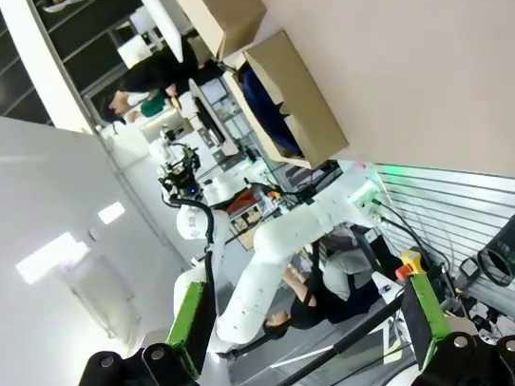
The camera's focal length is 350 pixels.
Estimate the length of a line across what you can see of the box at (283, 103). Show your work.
Actual span ≈ 23.7 cm
Endpoints: (252, 48), (318, 166)
Apparent span = √((318 - 252)² + (166 - 48)²) = 135 px
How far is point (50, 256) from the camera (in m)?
2.391
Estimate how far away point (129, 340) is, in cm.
272.1
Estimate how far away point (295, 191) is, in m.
2.652
